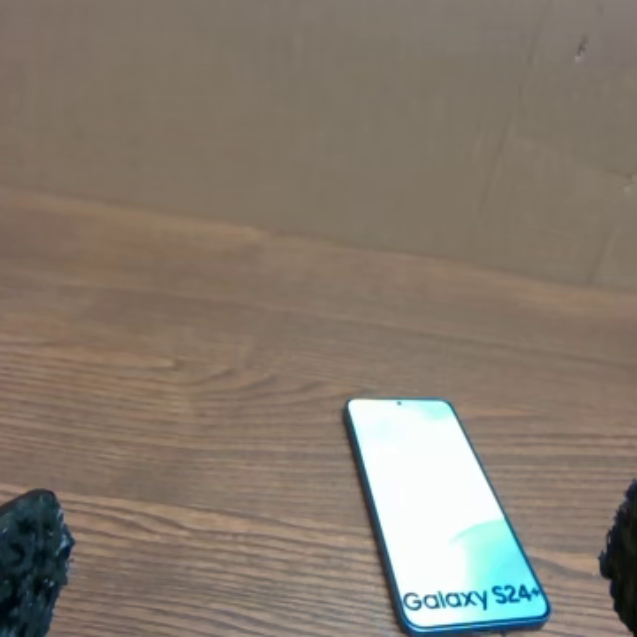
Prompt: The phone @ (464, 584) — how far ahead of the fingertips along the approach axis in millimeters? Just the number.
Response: 122

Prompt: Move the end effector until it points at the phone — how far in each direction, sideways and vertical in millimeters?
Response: 56 to the right, then 165 down

